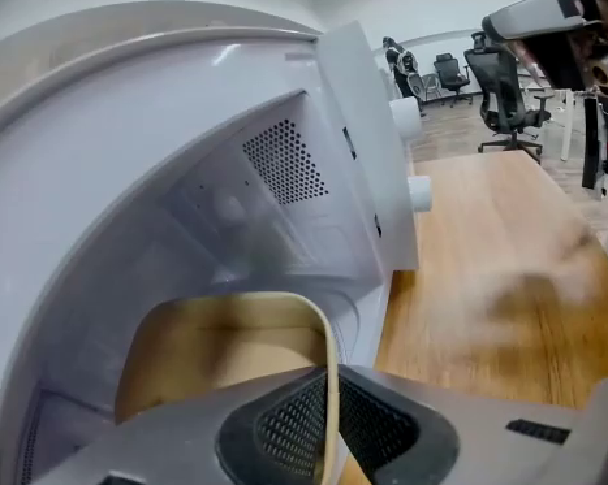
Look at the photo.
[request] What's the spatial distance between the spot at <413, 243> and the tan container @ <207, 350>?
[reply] 8.8 inches
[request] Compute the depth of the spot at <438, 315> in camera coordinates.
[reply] 6.7 inches
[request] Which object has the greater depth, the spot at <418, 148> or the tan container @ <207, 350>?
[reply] the spot at <418, 148>
